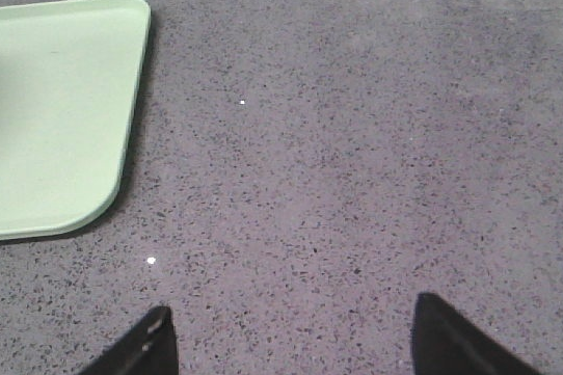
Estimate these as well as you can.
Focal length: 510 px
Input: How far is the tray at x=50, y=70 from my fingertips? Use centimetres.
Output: The tray sits 38.6 centimeters from the gripper's fingertips.
